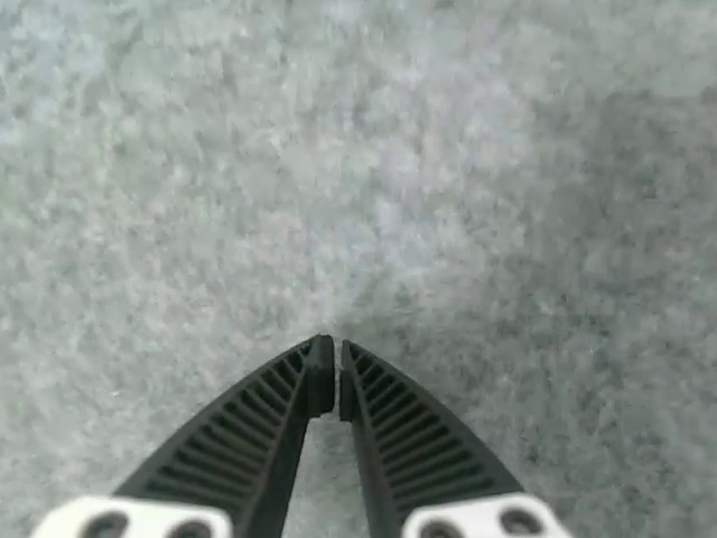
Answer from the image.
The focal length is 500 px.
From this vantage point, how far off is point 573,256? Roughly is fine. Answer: Somewhere near 5 inches.
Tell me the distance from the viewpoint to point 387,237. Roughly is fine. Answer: 6 inches.
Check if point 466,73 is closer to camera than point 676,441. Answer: no
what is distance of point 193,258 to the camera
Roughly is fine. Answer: Around 6 inches.
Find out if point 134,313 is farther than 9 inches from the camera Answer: no
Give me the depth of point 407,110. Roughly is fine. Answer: 6 inches or so.
